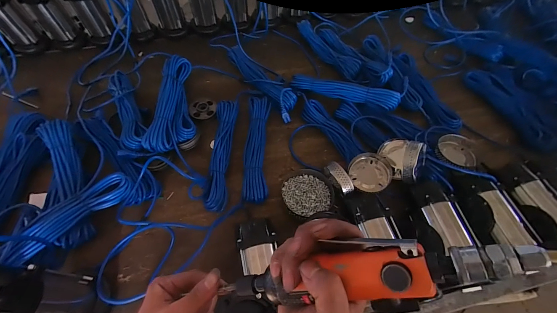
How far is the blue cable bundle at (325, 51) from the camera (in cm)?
97.5
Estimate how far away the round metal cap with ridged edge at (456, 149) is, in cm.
67.9
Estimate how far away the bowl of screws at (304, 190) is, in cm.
67.7
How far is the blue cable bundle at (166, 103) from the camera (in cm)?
76.1
